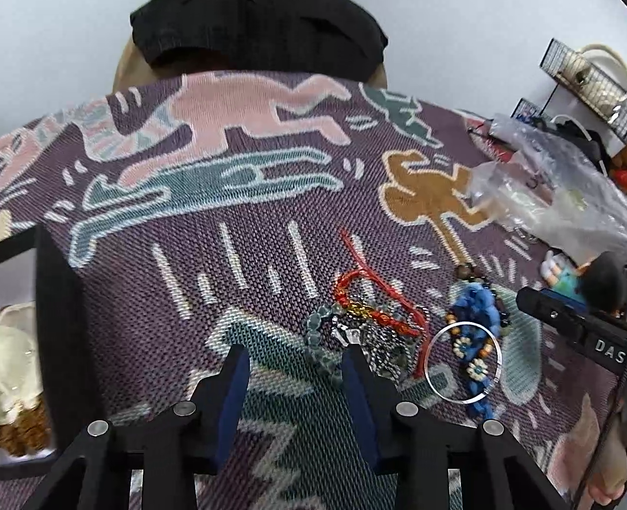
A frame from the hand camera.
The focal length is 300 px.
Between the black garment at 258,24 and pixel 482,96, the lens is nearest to the black garment at 258,24.
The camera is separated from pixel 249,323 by 16.3 cm.
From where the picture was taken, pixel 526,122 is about 52.6 cm away.
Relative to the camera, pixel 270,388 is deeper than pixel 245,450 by 2.3 cm.
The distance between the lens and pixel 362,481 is 12.1 cm.
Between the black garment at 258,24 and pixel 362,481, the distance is 61.0 cm.
